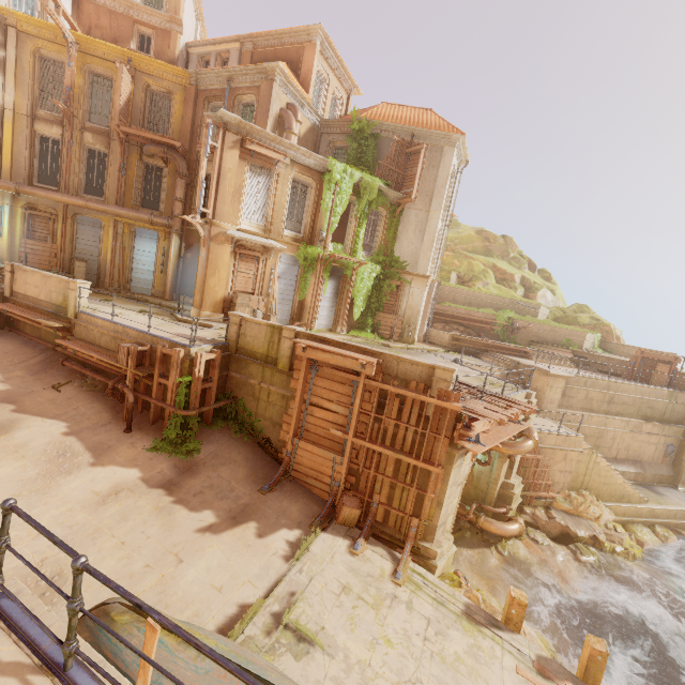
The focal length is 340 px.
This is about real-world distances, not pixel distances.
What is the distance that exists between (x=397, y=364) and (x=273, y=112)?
51.6ft

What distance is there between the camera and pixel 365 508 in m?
10.6

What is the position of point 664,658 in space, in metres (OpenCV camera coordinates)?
(10.95, 10.77, 11.66)

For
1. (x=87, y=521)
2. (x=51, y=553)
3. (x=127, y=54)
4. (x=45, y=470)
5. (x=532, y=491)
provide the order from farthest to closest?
(x=127, y=54)
(x=532, y=491)
(x=45, y=470)
(x=87, y=521)
(x=51, y=553)

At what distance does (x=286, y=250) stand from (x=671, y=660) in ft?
72.3

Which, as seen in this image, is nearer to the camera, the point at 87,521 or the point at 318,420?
the point at 87,521

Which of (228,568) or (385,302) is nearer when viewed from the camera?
(228,568)

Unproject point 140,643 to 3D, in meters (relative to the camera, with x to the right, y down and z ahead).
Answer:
(-3.01, 4.49, 5.10)

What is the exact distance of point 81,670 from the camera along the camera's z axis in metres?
2.67

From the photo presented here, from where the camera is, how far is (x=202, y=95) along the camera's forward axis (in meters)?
19.6

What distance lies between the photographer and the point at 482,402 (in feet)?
35.4

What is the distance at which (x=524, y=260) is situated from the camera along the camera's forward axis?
38.4 meters

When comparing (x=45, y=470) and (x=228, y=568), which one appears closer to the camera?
(x=228, y=568)

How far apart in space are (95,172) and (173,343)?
1559cm

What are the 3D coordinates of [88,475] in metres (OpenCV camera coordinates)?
(-6.82, 3.57, 9.19)

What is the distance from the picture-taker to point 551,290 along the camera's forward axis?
121 feet

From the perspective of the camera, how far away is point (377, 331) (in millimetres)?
22266

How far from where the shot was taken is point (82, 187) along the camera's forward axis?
64.6ft

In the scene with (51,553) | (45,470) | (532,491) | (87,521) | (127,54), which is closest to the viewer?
(51,553)

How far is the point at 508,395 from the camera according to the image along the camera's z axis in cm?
1308

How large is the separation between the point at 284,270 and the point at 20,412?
12.1 metres

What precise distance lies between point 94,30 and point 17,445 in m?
24.1

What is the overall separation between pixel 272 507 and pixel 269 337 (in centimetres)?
543
